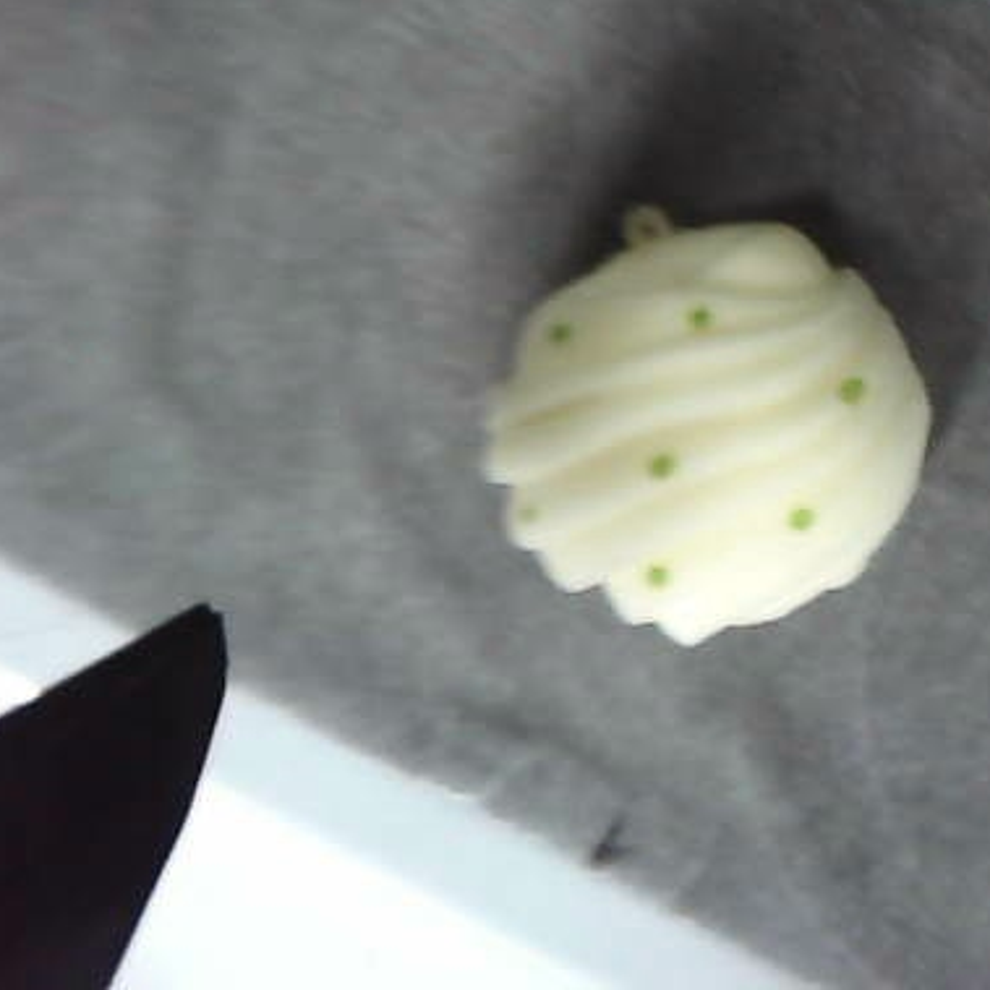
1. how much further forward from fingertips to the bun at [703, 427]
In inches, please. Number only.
1.0
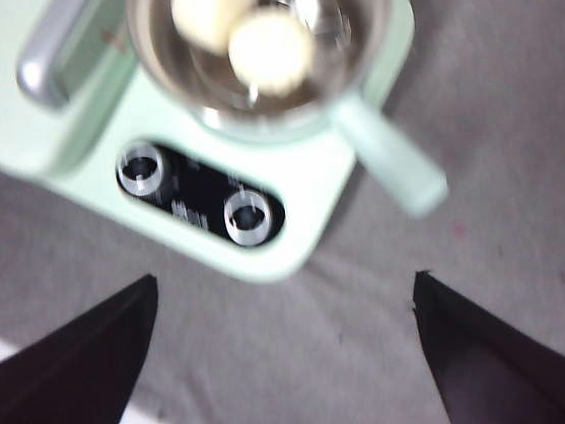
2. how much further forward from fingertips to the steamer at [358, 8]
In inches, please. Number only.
7.9
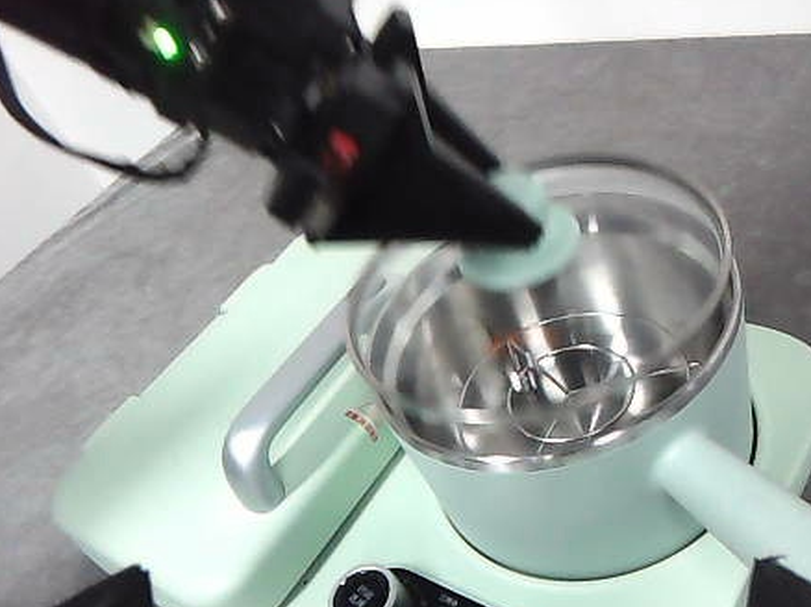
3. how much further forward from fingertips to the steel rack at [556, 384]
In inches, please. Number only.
8.8
